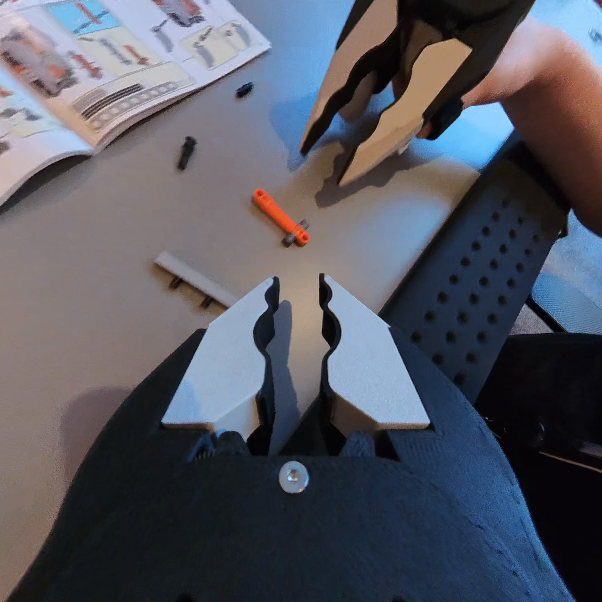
> Distance, the point at <422, 10> to the point at <441, 394> in centimetres? A rough figure will do.
around 23 centimeters
> Could you estimate how far the point at <291, 307> is from the camera in centimetres? A rough figure will do.
around 19 centimeters
> Estimate how far from the lens the point at <441, 394> is. Give it in centimetres. A rough figure will do.
around 7 centimeters
